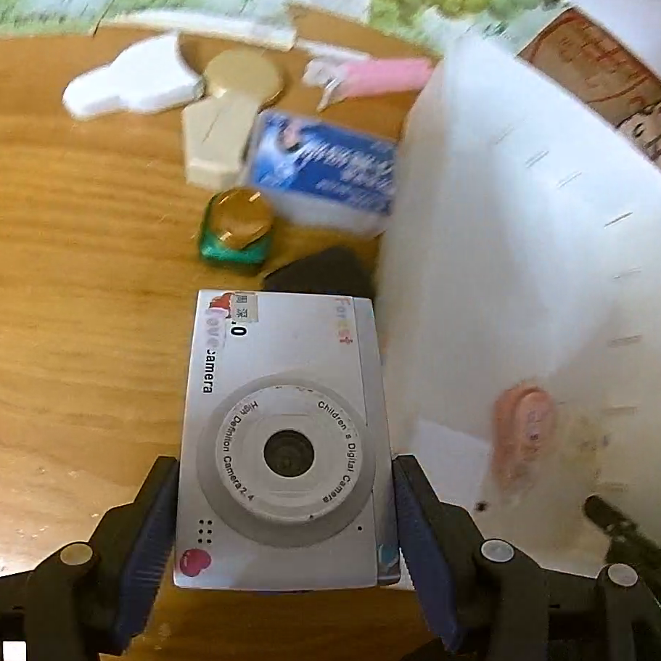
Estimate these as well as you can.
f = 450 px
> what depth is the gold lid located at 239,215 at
approximately 210 mm
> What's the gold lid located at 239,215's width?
approximately 31 mm
